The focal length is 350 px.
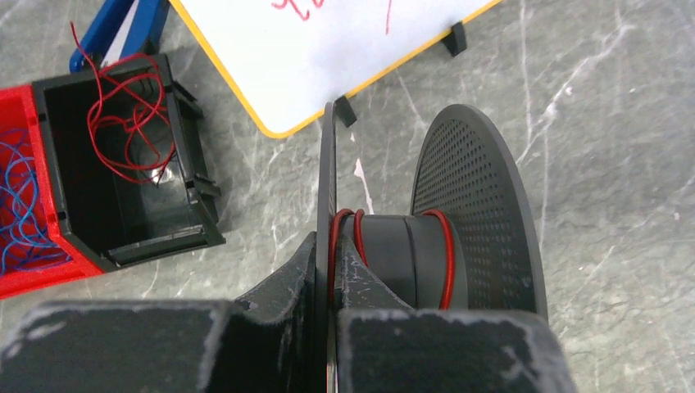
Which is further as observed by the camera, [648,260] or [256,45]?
[648,260]

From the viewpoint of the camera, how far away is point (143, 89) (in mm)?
341

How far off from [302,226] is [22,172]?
0.979 feet

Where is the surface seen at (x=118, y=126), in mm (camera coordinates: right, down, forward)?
(-248, -79, 381)

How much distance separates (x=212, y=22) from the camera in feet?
0.88

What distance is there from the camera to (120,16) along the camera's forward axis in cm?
37.4

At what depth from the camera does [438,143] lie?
0.20 m

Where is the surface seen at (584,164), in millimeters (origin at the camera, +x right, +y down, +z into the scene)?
(274, -40, 403)

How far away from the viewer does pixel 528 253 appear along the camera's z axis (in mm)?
115

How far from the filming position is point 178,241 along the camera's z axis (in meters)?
0.34

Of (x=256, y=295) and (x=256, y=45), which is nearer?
(x=256, y=295)

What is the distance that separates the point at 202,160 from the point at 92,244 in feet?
0.41

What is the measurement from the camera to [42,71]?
391mm

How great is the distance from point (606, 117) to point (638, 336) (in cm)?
25.0

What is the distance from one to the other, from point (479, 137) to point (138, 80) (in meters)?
0.32

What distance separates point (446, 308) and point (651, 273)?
0.38 meters

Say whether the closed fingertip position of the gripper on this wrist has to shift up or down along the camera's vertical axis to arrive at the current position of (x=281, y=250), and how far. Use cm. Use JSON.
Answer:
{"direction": "down", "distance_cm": 3.9}

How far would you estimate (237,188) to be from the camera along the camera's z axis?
1.274 feet

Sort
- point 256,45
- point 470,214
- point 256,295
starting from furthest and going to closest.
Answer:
1. point 256,45
2. point 470,214
3. point 256,295

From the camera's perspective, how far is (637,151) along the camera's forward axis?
406 millimetres

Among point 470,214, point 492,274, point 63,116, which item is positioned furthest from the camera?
point 63,116

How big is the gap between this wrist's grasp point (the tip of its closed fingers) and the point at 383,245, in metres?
0.03

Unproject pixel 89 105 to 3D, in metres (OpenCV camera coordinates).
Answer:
(-0.247, -0.090, 0.337)

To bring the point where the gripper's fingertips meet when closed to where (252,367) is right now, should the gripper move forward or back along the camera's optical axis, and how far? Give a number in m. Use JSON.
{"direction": "back", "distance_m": 0.109}

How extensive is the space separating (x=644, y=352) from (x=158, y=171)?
0.57 meters

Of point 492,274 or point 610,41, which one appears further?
point 610,41

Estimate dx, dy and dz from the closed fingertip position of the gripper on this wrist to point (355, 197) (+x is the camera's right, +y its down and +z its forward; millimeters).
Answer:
(16, -19, 242)
